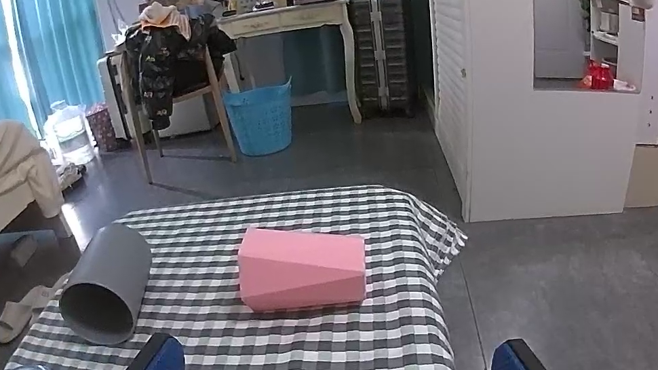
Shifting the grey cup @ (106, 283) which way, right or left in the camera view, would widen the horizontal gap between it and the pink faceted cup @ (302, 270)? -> Left.
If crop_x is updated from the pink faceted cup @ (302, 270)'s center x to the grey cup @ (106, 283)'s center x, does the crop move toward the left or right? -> Left.
